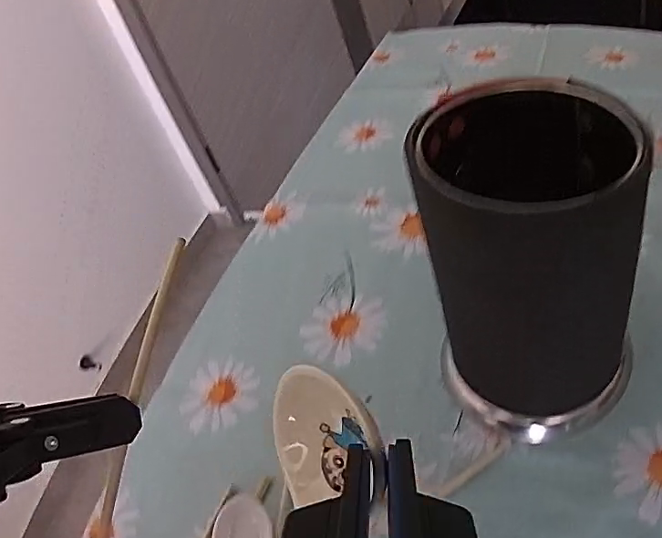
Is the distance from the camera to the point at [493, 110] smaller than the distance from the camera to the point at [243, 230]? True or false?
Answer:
True
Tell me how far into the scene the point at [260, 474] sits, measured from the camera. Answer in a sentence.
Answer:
The estimated depth of the point at [260, 474] from the camera is 0.33 meters.
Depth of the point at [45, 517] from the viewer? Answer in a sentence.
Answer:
In camera coordinates, the point at [45, 517] has a depth of 1.37 meters.
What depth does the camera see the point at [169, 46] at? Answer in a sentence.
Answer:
In camera coordinates, the point at [169, 46] has a depth of 1.54 meters.
